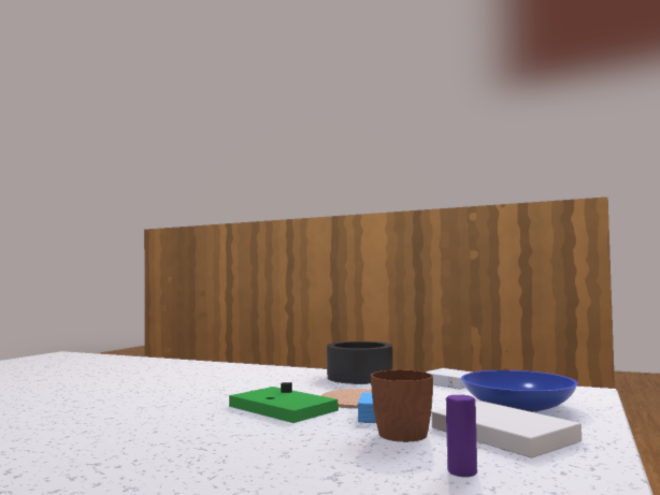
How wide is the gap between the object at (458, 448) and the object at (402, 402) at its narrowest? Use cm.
6.2
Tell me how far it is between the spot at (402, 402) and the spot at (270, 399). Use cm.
17.8
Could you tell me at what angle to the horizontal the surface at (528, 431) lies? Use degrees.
1
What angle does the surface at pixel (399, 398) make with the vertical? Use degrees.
4
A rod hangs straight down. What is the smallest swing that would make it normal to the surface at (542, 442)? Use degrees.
90
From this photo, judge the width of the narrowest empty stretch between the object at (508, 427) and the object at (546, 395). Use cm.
1.2
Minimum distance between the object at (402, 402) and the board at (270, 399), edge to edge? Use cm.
8.0
